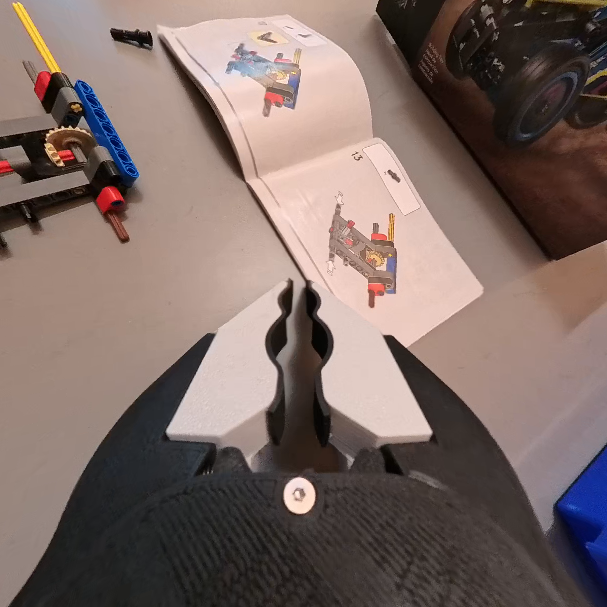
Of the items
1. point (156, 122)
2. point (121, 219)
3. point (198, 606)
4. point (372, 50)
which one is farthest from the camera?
point (372, 50)

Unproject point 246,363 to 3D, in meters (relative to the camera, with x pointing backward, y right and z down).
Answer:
(-0.082, -0.018, 0.018)

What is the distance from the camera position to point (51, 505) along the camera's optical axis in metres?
0.107

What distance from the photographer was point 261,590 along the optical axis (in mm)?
39

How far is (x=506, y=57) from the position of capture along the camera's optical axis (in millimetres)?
173

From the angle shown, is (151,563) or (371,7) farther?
(371,7)

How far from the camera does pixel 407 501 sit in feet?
0.160

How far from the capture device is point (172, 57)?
0.183 meters

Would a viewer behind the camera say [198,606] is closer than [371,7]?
Yes

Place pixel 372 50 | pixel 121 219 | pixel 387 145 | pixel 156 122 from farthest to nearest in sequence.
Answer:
pixel 372 50, pixel 387 145, pixel 156 122, pixel 121 219

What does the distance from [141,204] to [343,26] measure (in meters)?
0.228

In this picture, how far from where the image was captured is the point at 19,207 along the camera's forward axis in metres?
0.127

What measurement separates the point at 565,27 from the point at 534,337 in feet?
0.568

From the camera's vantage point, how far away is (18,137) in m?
0.131

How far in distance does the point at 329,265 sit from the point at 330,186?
5.5 centimetres

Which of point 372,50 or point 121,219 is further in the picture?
point 372,50

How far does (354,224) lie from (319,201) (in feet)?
0.088

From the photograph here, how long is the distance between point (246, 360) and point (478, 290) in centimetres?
16.9

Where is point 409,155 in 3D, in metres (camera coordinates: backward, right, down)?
(-0.204, 0.079, -0.111)

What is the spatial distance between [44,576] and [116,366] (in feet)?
0.320

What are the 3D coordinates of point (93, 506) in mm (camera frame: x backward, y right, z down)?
(-50, -40, 38)

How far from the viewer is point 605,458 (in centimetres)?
16.0

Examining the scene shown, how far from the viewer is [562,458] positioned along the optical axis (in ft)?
0.528
